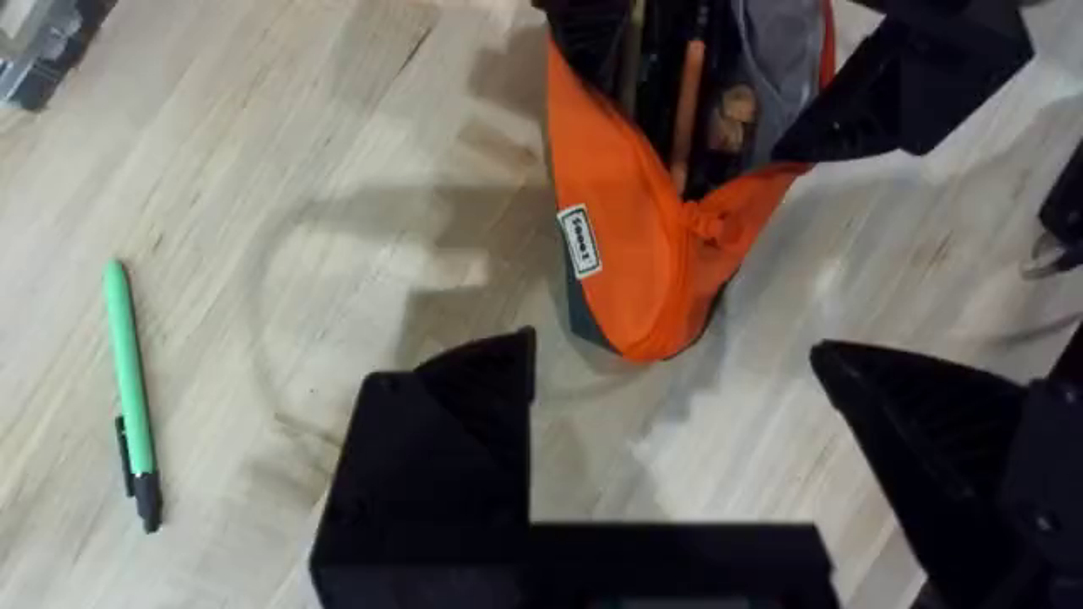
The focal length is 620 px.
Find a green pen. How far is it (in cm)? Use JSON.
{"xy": [131, 393], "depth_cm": 32.4}
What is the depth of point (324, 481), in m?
0.347
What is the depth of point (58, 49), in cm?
30.4
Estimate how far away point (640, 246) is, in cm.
29.7
